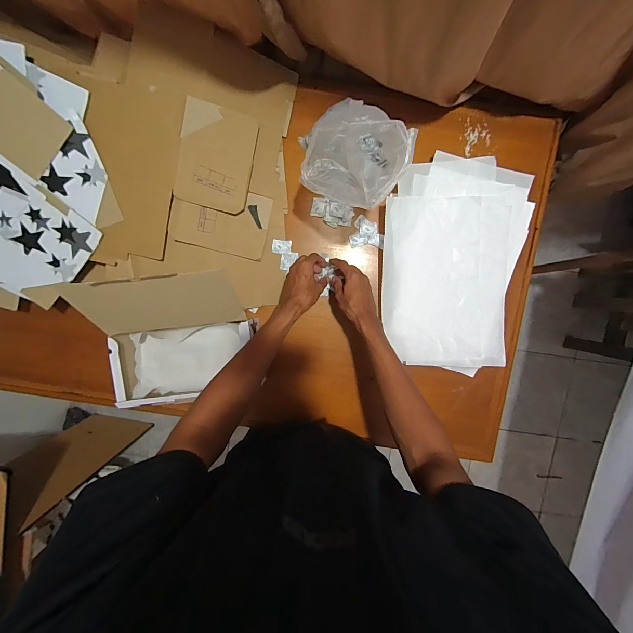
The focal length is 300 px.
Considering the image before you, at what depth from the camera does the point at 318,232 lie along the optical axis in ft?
2.16

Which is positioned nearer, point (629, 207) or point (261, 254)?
point (261, 254)

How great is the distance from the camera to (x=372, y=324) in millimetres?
536

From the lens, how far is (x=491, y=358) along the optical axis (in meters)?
0.65

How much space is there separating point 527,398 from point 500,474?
38.5cm

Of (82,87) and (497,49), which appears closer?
(497,49)

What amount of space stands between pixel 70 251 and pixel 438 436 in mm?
732

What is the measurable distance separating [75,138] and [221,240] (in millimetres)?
301

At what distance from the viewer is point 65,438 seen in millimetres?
1226

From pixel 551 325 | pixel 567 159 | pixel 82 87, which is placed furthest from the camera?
pixel 551 325

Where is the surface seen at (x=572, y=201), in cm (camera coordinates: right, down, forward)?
(111.6, -50.0, 130.6)

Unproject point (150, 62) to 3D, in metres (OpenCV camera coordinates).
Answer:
(-0.301, -0.462, 0.545)

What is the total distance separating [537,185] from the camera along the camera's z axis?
63.6 cm

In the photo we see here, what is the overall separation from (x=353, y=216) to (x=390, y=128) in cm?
25.1

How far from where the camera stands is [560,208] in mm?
1341

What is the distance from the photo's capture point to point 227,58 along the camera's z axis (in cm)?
56.5

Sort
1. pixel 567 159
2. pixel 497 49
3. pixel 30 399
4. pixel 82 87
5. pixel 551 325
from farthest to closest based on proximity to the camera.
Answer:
1. pixel 551 325
2. pixel 30 399
3. pixel 567 159
4. pixel 82 87
5. pixel 497 49

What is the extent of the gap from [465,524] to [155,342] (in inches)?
25.76

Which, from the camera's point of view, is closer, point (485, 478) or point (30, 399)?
point (30, 399)

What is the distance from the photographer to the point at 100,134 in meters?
0.55

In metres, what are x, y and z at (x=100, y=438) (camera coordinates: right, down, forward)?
(-0.893, 0.503, 1.236)

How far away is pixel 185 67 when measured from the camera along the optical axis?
0.55 metres

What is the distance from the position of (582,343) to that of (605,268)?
1.087ft
